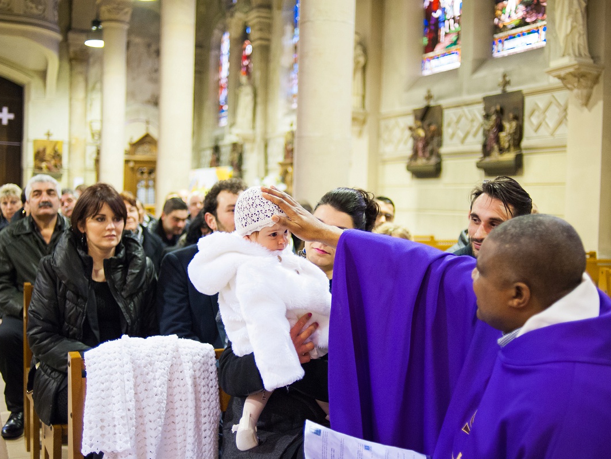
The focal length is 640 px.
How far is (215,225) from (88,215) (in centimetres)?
72

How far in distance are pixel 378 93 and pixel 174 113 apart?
15.7ft

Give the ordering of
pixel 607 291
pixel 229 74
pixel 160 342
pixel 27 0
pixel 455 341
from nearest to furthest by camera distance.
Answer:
pixel 455 341 < pixel 160 342 < pixel 607 291 < pixel 27 0 < pixel 229 74

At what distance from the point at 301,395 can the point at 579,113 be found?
8.36 meters

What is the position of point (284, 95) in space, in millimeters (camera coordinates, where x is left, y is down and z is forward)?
(554, -3586, 17065)

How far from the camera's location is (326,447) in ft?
5.54

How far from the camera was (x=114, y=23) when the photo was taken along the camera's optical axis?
15.6 m

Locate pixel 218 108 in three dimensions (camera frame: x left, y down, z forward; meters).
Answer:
(2.98, -4.12, 21.76)

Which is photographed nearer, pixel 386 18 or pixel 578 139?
pixel 578 139

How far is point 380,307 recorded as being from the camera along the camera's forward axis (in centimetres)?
190

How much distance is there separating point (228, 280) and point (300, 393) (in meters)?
0.47

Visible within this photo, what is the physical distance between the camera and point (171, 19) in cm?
1117

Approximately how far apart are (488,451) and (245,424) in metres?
1.03

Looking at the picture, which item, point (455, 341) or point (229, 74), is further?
point (229, 74)

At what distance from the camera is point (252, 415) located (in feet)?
6.93

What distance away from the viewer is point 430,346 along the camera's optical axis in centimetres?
180

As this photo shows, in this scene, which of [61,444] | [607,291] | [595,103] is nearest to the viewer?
[61,444]

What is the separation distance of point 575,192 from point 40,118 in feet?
54.9

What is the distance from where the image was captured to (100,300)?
3.19 metres

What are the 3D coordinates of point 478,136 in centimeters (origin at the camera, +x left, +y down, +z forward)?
(-306, -164, 1121)

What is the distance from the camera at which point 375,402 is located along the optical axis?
74.5 inches

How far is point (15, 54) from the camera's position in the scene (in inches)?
733

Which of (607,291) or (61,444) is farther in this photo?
(607,291)
